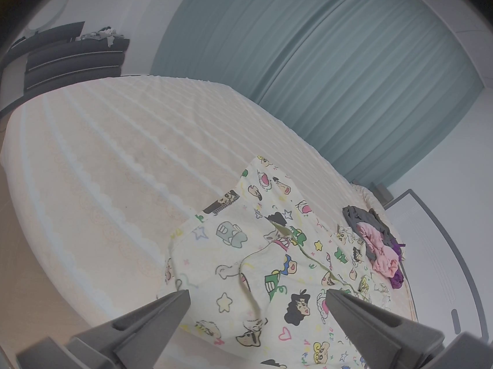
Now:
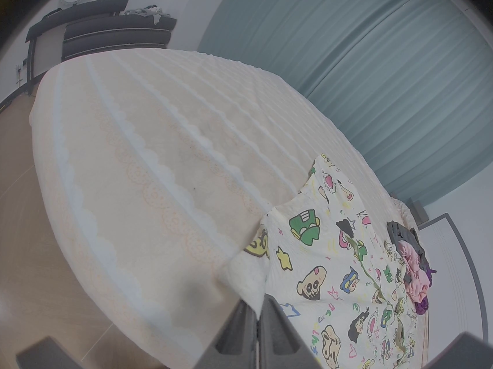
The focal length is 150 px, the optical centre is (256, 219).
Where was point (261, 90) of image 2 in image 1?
[203, 105]
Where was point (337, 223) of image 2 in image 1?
[268, 216]
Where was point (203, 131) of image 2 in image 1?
[136, 159]
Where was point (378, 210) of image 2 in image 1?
[331, 198]
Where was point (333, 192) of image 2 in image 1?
[269, 189]
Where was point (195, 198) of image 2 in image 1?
[127, 214]
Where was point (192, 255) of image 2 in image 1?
[124, 255]
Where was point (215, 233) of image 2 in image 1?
[141, 238]
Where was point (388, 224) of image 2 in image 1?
[344, 209]
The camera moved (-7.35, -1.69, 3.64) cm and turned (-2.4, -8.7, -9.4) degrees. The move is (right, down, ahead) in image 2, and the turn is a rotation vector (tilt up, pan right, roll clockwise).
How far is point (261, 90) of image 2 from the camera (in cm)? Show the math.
In image 1: (203, 105)
Lens distortion: too large to triangulate
Depth ≈ 43.0 cm
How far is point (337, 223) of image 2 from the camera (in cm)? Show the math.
In image 1: (268, 216)
Lens distortion: too large to triangulate
Depth ≈ 23.1 cm
